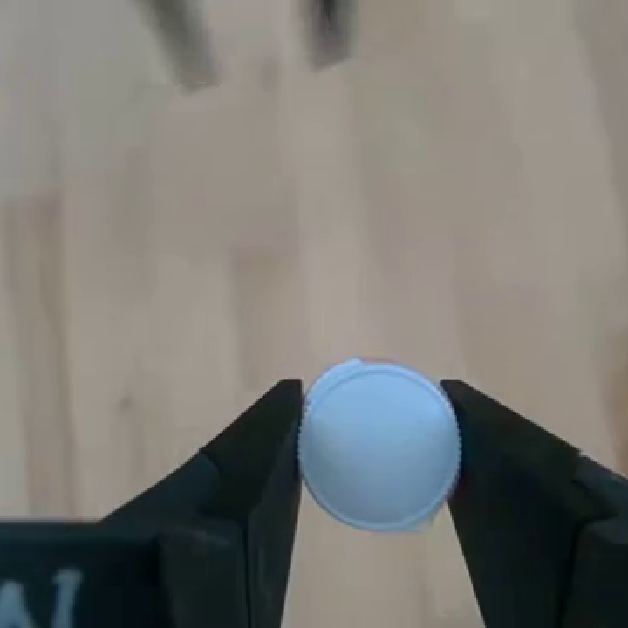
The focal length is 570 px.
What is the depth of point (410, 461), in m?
0.095
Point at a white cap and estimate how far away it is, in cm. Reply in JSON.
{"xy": [377, 435], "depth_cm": 9.6}
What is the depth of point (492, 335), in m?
0.370
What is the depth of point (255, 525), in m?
0.065
